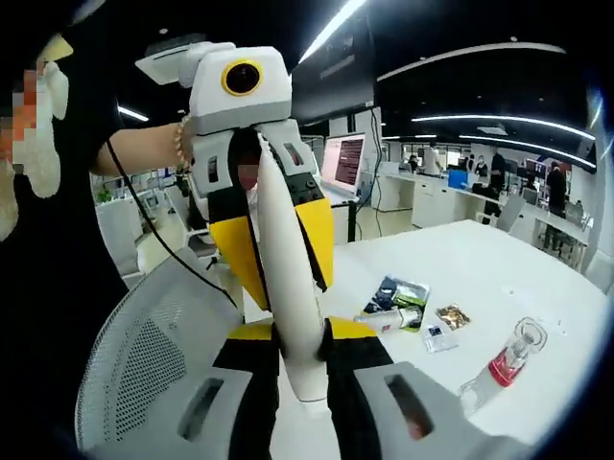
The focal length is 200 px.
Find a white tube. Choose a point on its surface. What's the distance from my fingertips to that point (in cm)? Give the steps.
Where the fingertips would meet: at (321, 312), depth: about 12.8 cm
White tube: at (289, 277), depth: about 8.0 cm
Ahead = object depth - fingertip depth = 8.0 - 12.8 = -4.8 cm
Right of the fingertips: about -1.7 cm
Down from the fingertips: about -3.6 cm
Distance = sqrt(ahead^2 + right^2 + down^2) = sqrt((-4.8)^2 + (-1.7)^2 + (-3.6)^2) = 6.2 cm
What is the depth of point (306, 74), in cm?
71.9
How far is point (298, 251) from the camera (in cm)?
8.3
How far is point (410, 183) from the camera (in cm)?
346.5
